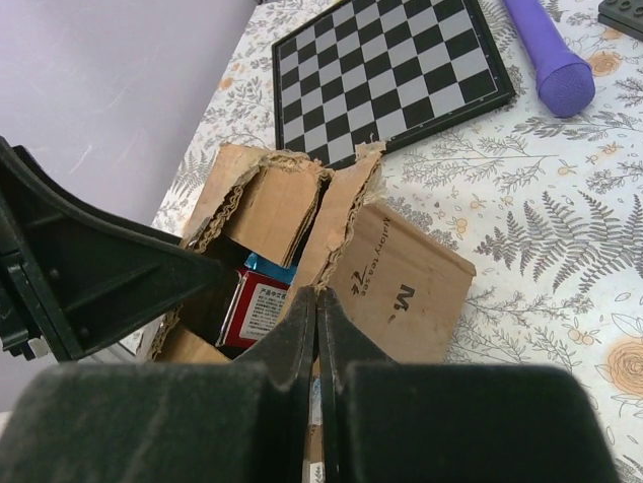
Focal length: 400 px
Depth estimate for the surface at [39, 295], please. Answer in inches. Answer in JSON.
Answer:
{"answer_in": 6.4}
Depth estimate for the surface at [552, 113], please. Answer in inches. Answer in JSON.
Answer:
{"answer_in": 16.4}
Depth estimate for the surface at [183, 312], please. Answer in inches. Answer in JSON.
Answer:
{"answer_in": 9.5}
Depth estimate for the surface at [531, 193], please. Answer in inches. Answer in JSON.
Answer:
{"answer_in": 15.7}
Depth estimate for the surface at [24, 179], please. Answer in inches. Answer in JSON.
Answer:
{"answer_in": 6.2}
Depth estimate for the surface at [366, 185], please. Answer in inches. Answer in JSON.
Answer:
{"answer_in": 5.6}
